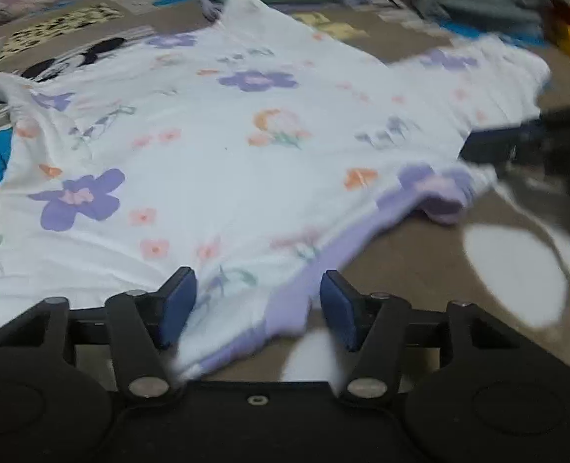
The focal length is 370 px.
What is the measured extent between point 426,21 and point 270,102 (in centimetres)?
39.8

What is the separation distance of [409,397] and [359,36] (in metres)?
0.431

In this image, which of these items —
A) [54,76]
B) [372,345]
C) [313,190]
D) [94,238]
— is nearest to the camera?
[372,345]

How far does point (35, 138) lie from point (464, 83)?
339 millimetres

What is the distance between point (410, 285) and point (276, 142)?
106mm

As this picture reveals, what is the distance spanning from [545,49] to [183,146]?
564 mm

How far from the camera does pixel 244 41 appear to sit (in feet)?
1.081

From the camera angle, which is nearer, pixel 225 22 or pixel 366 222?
pixel 366 222

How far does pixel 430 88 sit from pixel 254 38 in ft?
0.592

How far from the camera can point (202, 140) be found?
7.97 inches

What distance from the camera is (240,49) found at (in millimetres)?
312

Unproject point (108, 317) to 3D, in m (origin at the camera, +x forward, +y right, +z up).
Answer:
(0.086, -0.045, -0.023)

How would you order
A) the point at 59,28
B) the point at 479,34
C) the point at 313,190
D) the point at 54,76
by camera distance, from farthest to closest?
the point at 59,28 > the point at 479,34 > the point at 54,76 > the point at 313,190

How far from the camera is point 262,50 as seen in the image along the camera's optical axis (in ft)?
1.020

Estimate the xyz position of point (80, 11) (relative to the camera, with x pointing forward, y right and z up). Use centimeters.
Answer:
(68.4, -49.8, 53.1)

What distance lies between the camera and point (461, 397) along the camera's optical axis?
0.057 meters

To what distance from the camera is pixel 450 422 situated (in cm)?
5.2

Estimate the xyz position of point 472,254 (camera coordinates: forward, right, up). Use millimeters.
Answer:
(174, 97, -14)

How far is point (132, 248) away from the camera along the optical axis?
0.513 feet

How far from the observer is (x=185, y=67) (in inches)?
11.02

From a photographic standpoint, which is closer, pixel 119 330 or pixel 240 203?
pixel 119 330

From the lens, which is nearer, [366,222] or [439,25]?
[366,222]

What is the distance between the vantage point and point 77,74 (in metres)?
0.305
